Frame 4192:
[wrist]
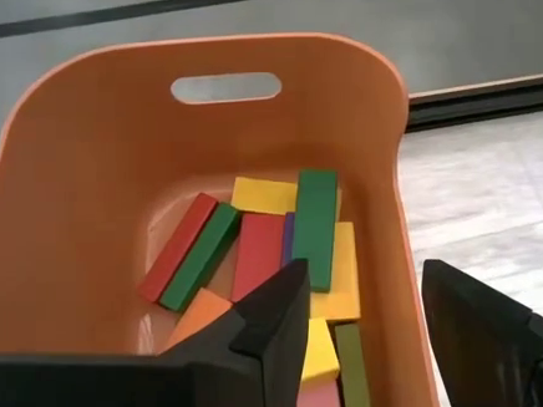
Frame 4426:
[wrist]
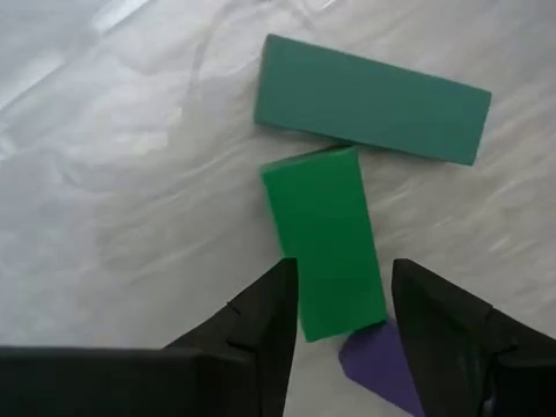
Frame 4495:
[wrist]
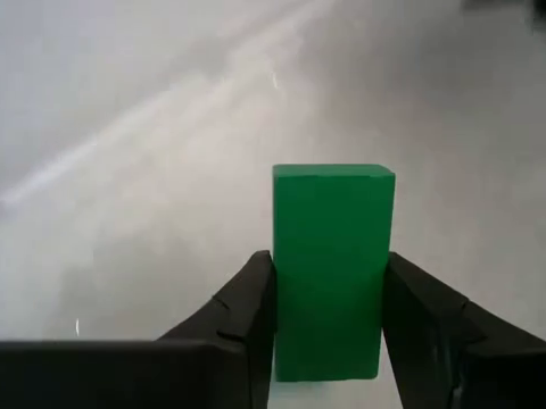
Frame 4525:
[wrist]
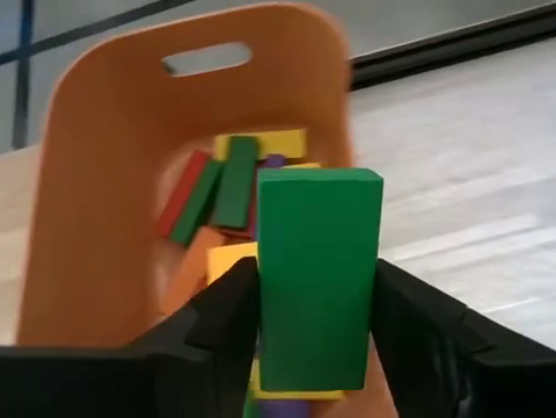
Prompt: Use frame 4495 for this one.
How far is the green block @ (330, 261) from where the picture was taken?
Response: approx. 90 millimeters

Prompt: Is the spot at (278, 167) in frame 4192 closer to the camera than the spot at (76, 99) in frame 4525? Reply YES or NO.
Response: NO

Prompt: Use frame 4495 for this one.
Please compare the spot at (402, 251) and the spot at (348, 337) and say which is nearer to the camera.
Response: the spot at (348, 337)

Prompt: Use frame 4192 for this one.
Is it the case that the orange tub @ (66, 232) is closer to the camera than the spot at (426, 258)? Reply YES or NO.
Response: YES

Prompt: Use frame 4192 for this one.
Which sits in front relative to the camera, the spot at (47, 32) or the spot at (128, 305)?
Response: the spot at (128, 305)

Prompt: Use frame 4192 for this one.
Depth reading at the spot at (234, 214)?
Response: approx. 274 millimeters

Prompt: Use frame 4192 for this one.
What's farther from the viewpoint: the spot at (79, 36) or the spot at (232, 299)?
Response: the spot at (79, 36)

